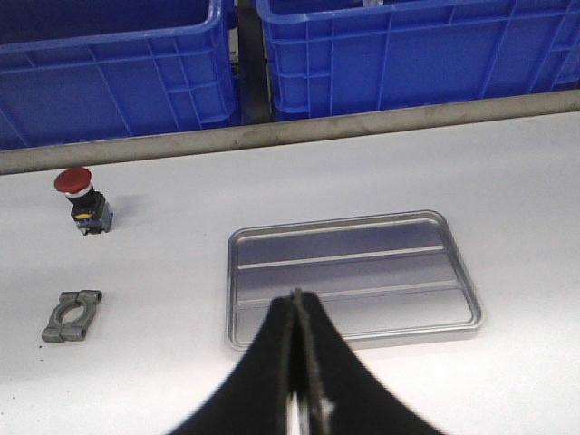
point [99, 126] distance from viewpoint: 58 cm.
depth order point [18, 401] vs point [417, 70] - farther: Point [417, 70].
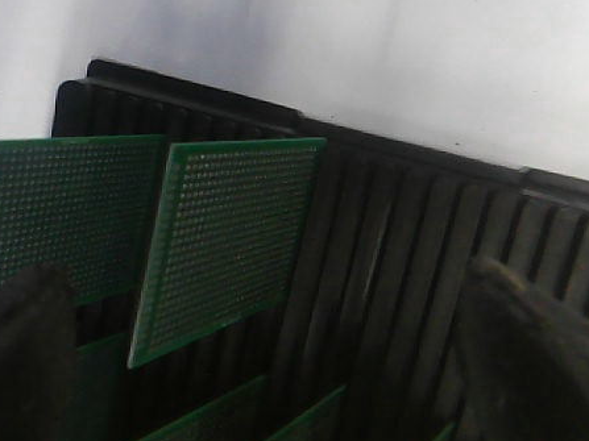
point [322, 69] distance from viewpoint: 25 cm.
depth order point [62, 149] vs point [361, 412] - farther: Point [361, 412].
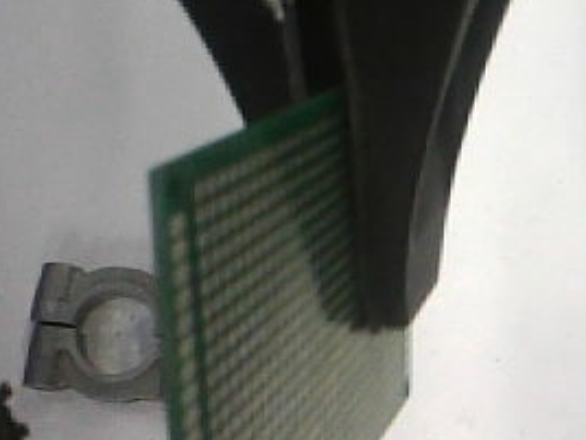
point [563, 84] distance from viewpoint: 35 cm.
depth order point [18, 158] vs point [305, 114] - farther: Point [18, 158].
